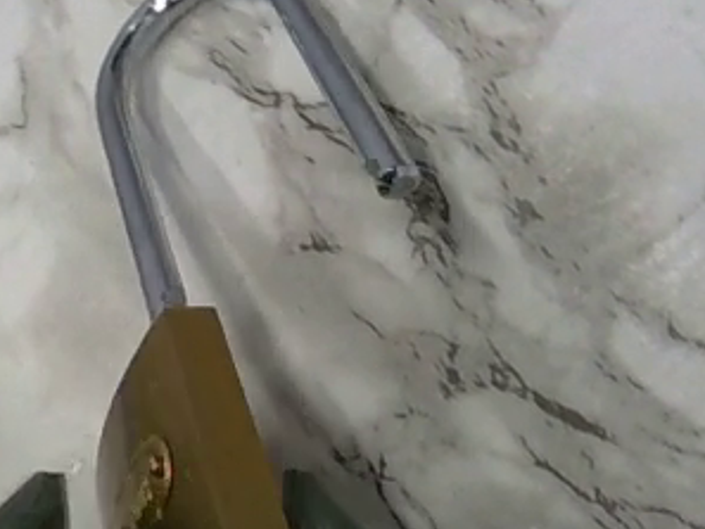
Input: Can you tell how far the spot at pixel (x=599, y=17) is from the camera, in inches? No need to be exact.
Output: Its depth is about 6 in.
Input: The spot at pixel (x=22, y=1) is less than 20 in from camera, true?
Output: yep
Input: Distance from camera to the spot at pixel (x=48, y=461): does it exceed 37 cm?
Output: nope
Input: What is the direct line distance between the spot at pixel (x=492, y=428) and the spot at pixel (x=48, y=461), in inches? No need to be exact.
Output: approx 4 in
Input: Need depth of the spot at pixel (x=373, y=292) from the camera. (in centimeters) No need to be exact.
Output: 16 cm from the camera.
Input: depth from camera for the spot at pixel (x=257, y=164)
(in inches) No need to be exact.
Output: Roughly 7 in from the viewpoint.
